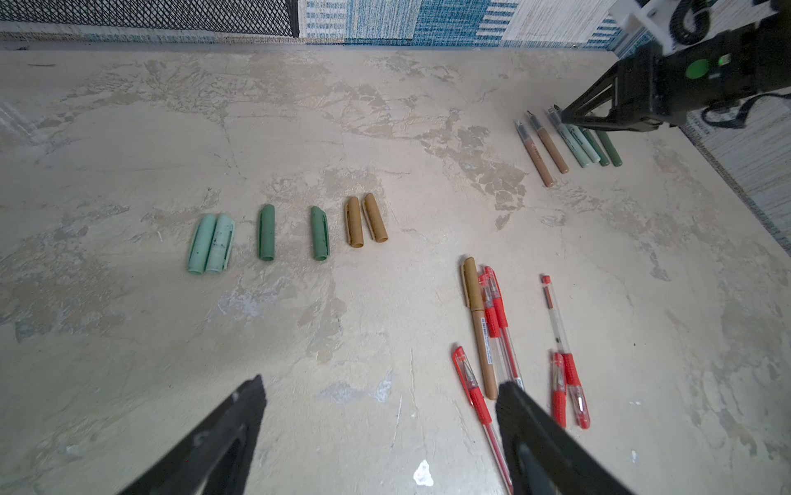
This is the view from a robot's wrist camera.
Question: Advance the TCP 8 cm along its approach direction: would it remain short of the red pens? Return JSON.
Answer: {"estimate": true}

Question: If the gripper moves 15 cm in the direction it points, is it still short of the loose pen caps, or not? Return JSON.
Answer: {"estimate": true}

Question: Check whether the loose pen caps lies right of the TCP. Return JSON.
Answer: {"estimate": false}

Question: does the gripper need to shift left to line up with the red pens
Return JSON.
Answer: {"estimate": false}

